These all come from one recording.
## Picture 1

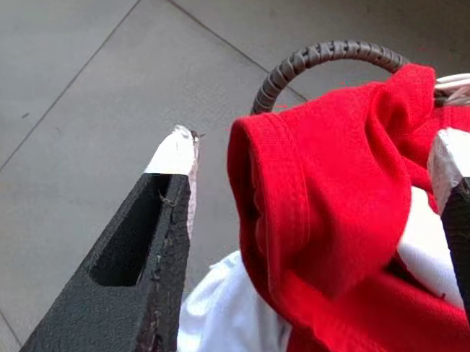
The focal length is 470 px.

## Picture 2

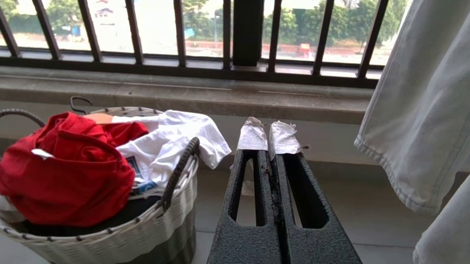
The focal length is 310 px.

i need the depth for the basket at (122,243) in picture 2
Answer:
20.5 inches
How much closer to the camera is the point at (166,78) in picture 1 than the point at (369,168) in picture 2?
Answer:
6.1 inches
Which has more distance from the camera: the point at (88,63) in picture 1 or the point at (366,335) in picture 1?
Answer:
the point at (88,63) in picture 1
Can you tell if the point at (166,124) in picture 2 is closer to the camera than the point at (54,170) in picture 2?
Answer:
no
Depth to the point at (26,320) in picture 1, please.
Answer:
32.8 inches
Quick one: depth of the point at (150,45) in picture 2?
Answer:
38.3 inches
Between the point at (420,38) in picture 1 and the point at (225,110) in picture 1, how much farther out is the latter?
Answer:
4.6 inches
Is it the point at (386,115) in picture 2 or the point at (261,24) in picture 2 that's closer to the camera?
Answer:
the point at (386,115) in picture 2
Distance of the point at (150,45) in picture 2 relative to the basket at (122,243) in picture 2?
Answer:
25.2 inches
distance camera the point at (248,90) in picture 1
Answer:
30.5 inches
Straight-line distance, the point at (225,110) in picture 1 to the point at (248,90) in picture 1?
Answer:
2.0 inches
